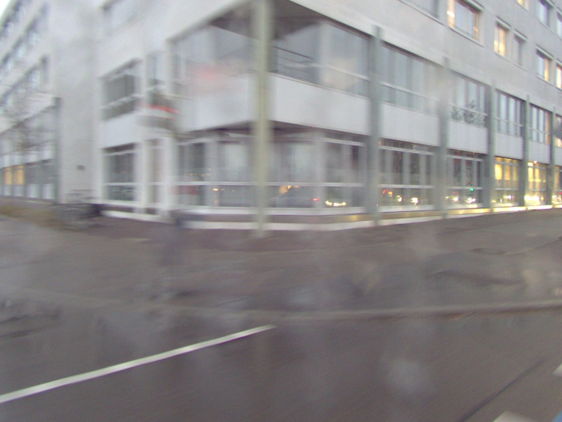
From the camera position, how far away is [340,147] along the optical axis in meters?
16.8

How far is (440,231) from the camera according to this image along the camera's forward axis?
14187mm

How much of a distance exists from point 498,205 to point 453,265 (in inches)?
709

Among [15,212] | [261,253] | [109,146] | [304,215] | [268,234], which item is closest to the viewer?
[261,253]

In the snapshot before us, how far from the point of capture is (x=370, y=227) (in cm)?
1484

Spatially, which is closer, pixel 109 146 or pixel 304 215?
pixel 304 215

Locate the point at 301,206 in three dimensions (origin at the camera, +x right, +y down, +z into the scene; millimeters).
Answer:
(663, -137, 14016)

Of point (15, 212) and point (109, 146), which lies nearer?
point (15, 212)

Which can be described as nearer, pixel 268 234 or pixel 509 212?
pixel 268 234

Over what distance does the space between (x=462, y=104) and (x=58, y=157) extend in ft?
80.5

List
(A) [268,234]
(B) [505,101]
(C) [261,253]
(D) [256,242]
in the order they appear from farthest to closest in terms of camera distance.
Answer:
(B) [505,101] > (A) [268,234] > (D) [256,242] > (C) [261,253]

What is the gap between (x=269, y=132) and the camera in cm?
1427

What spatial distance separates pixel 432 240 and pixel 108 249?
28.4ft

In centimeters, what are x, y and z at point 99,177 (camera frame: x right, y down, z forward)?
(-932, -165, 2087)

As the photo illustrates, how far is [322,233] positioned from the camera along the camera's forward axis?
13.2 m

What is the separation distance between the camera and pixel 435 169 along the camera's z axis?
1936cm

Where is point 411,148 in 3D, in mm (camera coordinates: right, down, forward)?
(5433, -2518, 17920)

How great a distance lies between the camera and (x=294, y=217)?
1369 centimetres

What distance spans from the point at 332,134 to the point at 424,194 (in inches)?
195

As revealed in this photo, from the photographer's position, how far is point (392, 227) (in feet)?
49.1

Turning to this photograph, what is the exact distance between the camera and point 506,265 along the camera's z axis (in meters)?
8.79

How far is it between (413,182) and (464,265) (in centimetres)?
999

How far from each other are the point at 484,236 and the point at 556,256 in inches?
118
